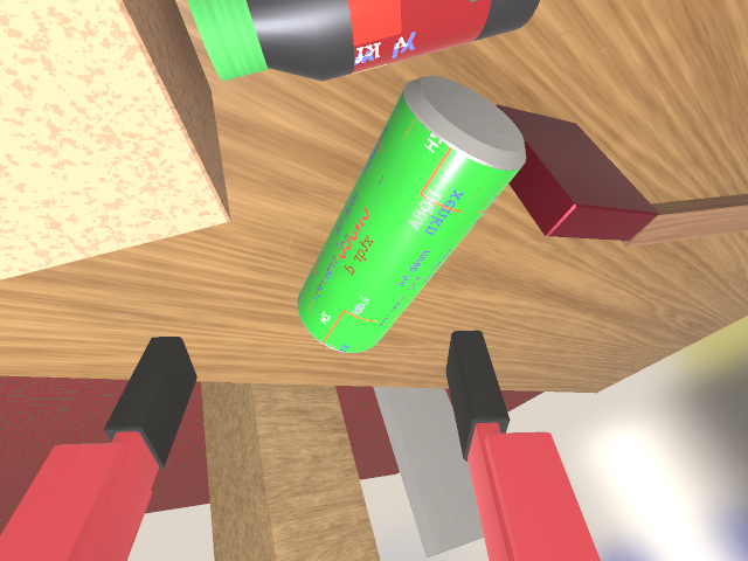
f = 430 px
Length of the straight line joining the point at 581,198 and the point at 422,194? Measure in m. 0.061
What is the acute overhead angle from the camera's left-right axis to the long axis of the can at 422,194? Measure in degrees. 64
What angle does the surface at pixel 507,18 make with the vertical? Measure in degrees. 62
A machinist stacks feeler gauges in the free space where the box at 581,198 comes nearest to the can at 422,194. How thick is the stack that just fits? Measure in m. 0.005
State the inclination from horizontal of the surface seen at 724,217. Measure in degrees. 0
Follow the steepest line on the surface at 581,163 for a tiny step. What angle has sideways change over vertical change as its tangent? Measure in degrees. 0
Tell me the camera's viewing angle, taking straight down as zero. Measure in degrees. 57
